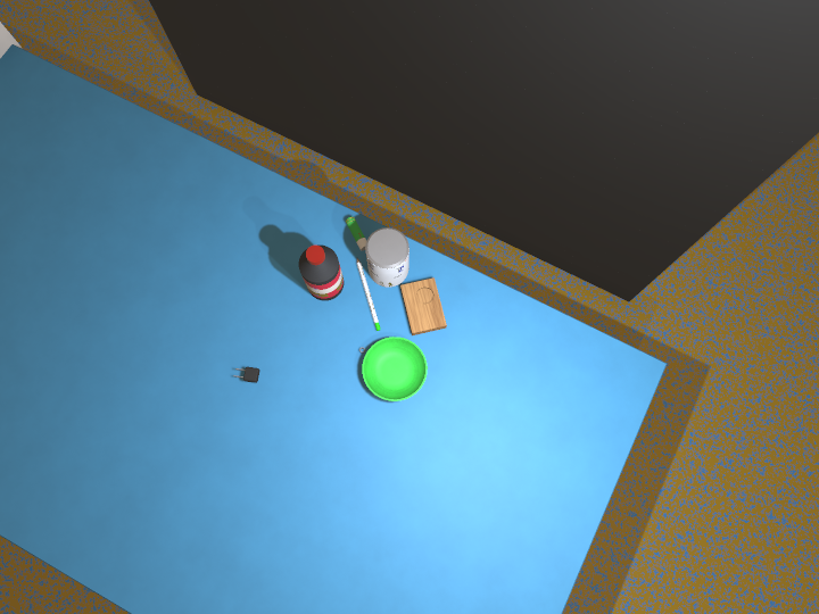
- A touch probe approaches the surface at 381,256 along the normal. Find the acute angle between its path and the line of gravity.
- about 0°
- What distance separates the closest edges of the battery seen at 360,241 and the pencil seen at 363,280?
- about 0.6in
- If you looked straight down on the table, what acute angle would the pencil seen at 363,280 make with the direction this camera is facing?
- about 18°
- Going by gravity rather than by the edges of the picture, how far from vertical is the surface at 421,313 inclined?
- about 90°
